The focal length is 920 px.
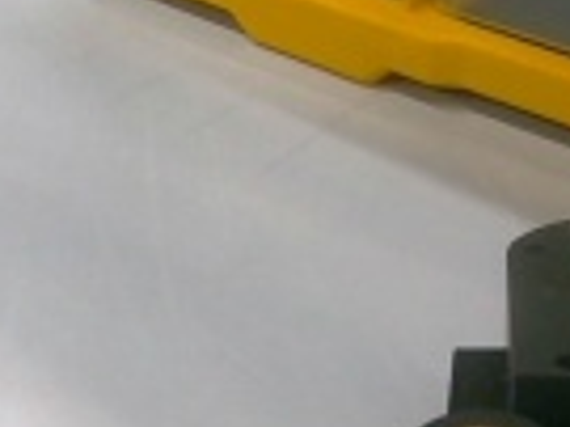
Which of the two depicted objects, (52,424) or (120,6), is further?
(120,6)

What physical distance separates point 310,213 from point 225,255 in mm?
25

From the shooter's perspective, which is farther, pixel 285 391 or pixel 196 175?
pixel 196 175

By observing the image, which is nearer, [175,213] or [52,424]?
[52,424]

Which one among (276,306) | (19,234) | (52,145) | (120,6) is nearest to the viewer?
(276,306)

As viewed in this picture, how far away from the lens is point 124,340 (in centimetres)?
21.4

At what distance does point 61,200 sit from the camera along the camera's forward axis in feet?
0.847

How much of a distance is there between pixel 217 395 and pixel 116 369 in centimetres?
2.4

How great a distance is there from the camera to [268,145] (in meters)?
0.270

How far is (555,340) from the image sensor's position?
8.5 cm

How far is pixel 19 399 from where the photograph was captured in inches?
8.03

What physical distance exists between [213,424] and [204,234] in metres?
0.062

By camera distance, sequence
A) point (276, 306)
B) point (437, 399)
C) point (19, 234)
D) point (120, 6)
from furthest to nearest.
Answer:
point (120, 6)
point (19, 234)
point (276, 306)
point (437, 399)

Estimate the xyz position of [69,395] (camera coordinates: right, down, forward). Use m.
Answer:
(-0.043, 0.038, 0.203)

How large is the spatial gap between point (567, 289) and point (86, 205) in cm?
17.7

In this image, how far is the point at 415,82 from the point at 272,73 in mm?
45

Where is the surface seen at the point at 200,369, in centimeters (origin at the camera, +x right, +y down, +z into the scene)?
(-1.7, 3.4, 20.4)

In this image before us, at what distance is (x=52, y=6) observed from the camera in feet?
1.146

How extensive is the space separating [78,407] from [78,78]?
137 mm

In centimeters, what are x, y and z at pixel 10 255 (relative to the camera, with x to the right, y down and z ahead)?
(-6.4, 1.1, 24.2)

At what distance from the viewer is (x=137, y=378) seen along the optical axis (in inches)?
8.03

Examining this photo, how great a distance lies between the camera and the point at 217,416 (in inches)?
7.60

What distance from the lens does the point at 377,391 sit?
0.631 feet
